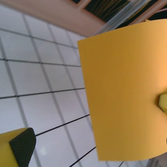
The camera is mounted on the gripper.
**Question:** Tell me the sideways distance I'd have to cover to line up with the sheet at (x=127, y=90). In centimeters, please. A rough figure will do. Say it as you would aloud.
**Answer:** Right: three centimetres.

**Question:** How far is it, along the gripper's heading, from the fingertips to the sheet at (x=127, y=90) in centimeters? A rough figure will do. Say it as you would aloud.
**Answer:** Nine centimetres.

